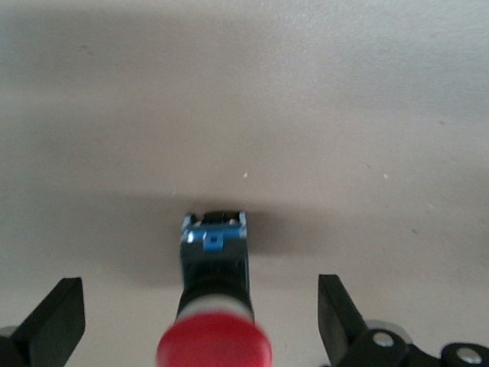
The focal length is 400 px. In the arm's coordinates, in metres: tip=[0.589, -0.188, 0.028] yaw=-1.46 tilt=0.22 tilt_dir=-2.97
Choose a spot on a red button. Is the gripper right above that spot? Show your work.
Red button: pixel (212, 352)
Spot straight below the gripper: (203, 285)
Gap right in the picture ≈ 0.004 m
Gap up in the picture ≈ 0.004 m
Picture right, in the arm's axes = (cos(yaw), sin(yaw)) = (cos(-1.46), sin(-1.46)) = (0.111, -0.994)
Picture up, in the arm's axes = (-sin(yaw), cos(yaw)) = (0.994, 0.111)
Move = gap right · picture right + gap up · picture up = 0.004 · (0.111, -0.994) + 0.004 · (0.994, 0.111) = (0.004, -0.004) m
Target = tip + move = (0.589, -0.188) + (0.004, -0.004) = (0.593, -0.192) m
Distance to move = √(0.004² + (-0.004)²) = 0.006 m
Lined up (within 0.02 m)? 0.006 < 0.02, so yes
